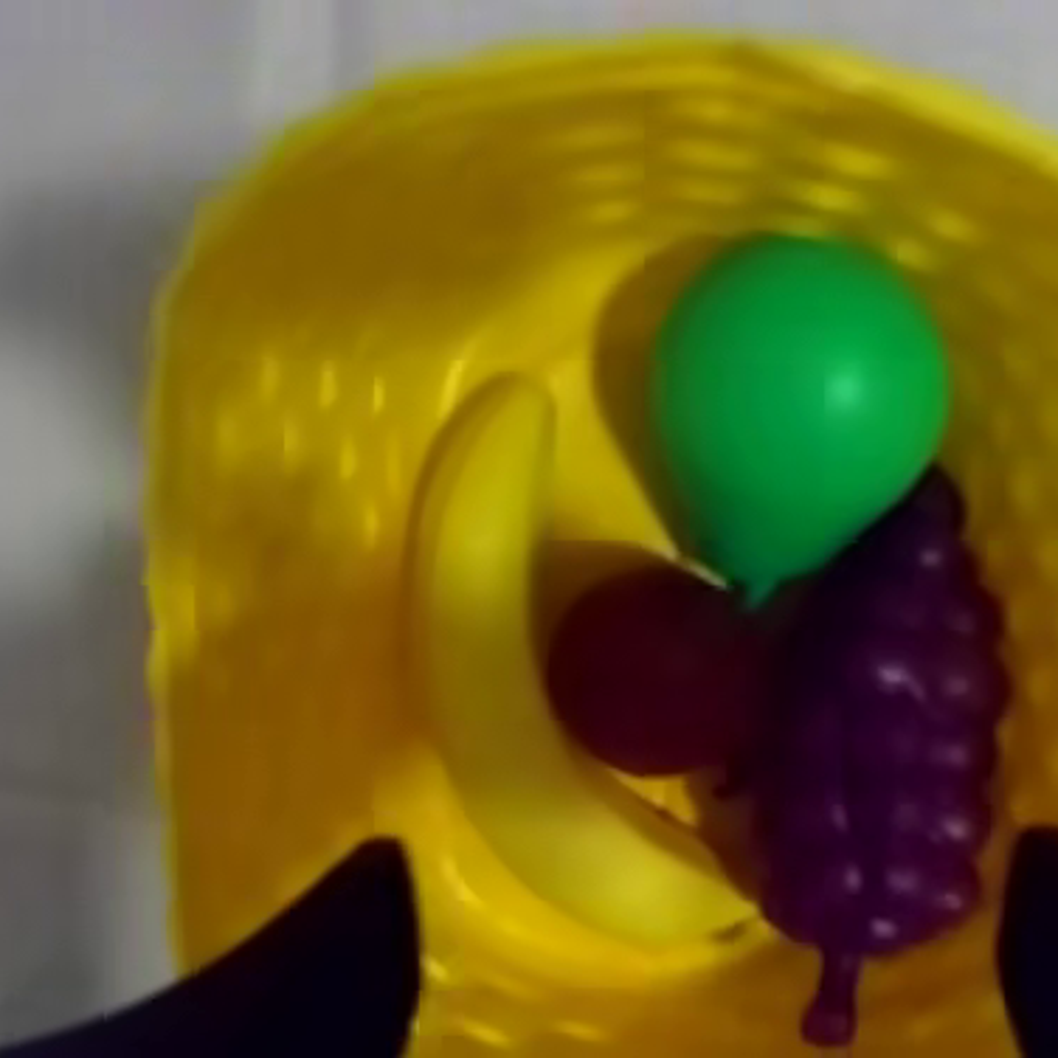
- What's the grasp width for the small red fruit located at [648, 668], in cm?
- 5.1cm.
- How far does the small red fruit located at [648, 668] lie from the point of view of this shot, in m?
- 0.242m.
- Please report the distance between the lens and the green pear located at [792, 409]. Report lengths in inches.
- 8.6in.
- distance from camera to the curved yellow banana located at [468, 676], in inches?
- 9.9in.
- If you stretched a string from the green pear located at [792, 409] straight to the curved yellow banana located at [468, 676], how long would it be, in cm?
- 9.9cm.
